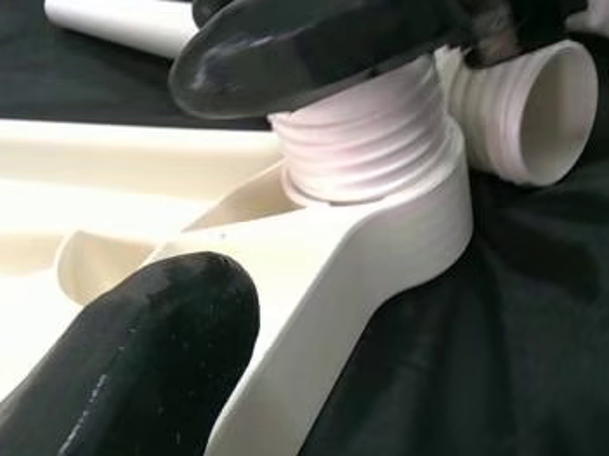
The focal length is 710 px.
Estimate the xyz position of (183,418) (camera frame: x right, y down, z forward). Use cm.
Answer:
(-1.3, 2.0, 7.8)

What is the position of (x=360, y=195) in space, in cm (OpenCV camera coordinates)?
(1.5, -0.9, 18.1)

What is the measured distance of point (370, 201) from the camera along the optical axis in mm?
182

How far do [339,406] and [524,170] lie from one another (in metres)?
0.091

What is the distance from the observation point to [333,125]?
6.68 inches

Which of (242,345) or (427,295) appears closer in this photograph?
(242,345)

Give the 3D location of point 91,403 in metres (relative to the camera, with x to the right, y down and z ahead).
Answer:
(-0.019, 0.016, 0.067)

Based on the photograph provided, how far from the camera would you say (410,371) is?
7.11 inches

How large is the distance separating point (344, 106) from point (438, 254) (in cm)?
5.5

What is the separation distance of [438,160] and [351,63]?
0.171 feet

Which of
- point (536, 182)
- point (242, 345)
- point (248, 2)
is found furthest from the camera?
point (536, 182)

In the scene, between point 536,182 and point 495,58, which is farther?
point 536,182

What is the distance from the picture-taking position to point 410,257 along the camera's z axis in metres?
0.193

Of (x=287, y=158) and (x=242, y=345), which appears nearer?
(x=242, y=345)

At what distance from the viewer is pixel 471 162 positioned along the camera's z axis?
0.730 feet

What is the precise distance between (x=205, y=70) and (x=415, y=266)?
81 millimetres

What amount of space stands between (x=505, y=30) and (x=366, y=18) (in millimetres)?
30

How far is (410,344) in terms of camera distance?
188 millimetres

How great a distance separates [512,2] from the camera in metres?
0.139

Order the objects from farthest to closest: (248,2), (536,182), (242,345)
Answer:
(536,182) → (248,2) → (242,345)

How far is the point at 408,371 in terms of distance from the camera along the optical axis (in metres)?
0.181

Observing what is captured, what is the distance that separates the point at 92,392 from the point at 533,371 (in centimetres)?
12.7

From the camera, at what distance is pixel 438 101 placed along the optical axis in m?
0.182
